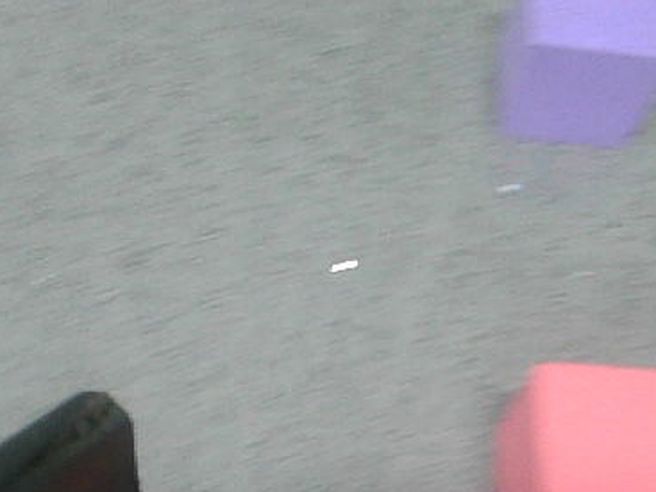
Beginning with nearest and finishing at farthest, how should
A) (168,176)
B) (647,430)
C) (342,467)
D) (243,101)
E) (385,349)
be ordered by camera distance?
(647,430) → (342,467) → (385,349) → (168,176) → (243,101)

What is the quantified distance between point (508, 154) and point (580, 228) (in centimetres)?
4.8

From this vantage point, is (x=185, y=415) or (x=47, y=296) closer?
(x=185, y=415)

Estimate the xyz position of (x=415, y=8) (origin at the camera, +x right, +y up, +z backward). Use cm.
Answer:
(4.5, 12.1, -44.4)

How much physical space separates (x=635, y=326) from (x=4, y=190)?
0.261 metres

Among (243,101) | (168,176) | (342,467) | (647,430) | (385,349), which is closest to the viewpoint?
(647,430)

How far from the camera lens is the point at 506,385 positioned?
332 millimetres

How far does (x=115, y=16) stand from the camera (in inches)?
16.88

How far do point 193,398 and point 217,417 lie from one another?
12 millimetres

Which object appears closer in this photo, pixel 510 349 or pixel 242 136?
pixel 510 349

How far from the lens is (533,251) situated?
36.6 cm

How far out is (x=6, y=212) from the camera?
36.6 centimetres

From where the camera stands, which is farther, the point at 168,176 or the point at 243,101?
the point at 243,101

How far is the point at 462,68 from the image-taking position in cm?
42.2

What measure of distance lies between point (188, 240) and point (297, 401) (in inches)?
3.27

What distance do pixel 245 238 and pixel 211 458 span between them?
0.092m

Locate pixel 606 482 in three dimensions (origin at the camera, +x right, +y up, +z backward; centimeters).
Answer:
(8.2, -6.9, -25.1)

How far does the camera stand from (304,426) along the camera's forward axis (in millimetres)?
320

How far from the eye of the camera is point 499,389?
331 millimetres

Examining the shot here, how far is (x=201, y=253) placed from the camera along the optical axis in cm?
35.9

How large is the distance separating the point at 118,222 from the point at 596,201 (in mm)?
204

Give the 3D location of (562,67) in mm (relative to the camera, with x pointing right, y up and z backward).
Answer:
(98, 75, -359)

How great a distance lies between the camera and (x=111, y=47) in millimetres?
418
